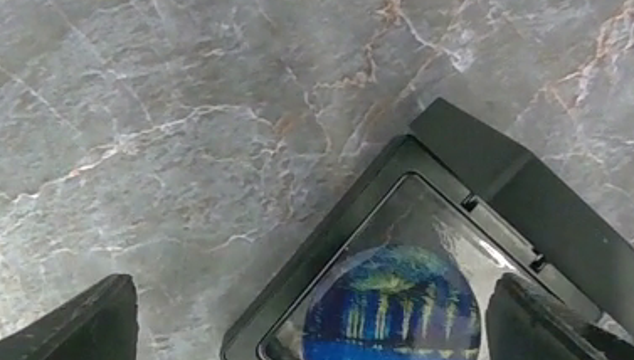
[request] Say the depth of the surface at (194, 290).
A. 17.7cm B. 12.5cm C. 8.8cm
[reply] A.
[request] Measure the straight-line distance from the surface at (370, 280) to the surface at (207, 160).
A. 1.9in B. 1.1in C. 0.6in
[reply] A.
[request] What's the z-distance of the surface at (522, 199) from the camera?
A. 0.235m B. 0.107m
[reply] B.
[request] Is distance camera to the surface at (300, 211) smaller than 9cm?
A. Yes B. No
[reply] B.
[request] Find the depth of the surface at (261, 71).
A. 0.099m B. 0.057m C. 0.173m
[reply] C.
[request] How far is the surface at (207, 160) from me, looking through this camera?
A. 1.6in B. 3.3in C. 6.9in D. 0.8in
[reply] C.
